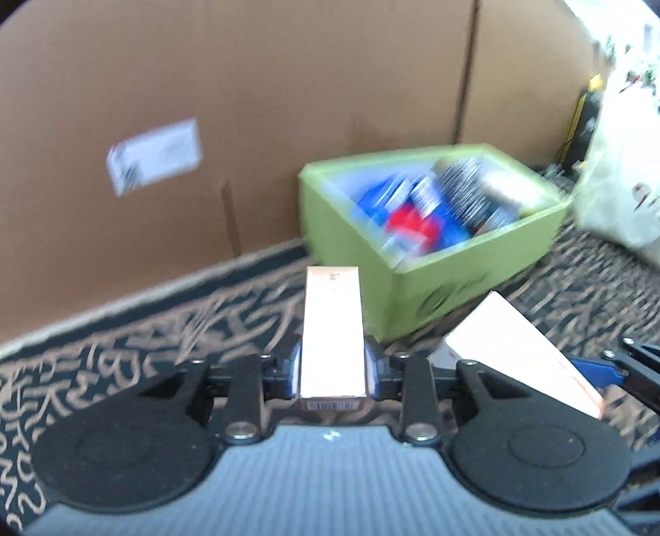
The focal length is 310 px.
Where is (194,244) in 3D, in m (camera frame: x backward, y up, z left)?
(-0.291, 0.025, 0.142)

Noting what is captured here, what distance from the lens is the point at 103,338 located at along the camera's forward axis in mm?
231

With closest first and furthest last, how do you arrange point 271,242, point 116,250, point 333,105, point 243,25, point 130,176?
point 243,25 → point 130,176 → point 116,250 → point 333,105 → point 271,242

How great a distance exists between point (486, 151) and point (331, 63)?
0.875ft

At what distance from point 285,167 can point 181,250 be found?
0.445 ft

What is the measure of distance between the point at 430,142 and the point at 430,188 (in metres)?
0.129

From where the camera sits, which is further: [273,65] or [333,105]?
[333,105]

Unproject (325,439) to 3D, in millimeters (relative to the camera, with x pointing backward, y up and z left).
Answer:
(-63, -39, 2)

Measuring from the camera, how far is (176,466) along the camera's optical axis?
0.047 meters

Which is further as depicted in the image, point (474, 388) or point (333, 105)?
point (333, 105)

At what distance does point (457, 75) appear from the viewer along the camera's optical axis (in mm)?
328

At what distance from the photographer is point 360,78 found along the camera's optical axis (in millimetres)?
273

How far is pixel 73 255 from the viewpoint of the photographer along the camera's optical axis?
0.216 m

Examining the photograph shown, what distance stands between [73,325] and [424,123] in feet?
1.583

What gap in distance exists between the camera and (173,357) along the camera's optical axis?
0.750ft

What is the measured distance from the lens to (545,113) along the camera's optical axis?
1.561 ft

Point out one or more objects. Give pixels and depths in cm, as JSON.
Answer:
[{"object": "copper carton", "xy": [332, 334], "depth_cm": 12.5}]

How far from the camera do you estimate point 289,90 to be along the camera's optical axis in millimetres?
247
